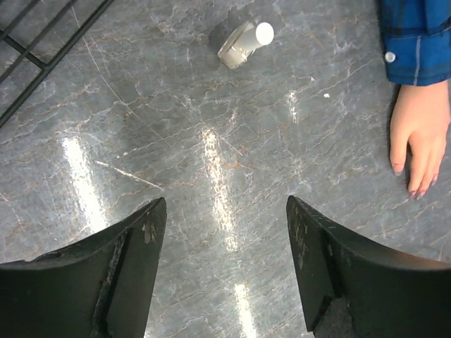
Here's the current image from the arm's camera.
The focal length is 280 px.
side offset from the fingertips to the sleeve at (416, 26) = right by 7.8 inches
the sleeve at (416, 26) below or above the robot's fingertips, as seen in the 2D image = above
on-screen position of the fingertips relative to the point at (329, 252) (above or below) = above
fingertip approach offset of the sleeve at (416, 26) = 8.6 inches
